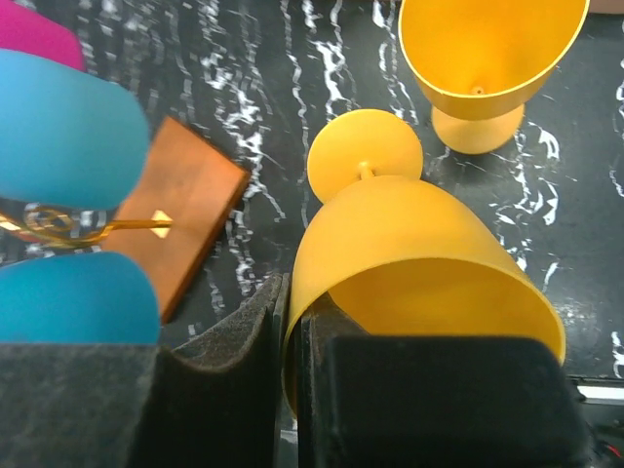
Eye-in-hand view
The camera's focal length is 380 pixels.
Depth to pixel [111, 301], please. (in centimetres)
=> Looks like 21 cm.
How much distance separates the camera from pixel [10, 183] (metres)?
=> Somewhere near 0.19 m.
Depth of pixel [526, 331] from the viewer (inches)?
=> Roughly 5 in from the viewpoint.
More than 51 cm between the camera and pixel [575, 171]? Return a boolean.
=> false
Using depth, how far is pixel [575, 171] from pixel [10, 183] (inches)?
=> Approximately 15 in.
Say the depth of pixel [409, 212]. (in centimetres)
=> Pixel [409, 212] sits about 11 cm away.
